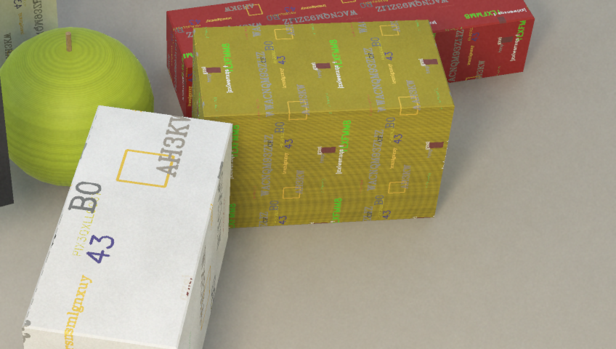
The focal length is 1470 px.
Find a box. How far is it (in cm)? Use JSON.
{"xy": [327, 119], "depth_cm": 67.3}
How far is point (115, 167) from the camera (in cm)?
63.4
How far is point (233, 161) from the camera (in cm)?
68.4
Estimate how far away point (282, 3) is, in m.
0.780
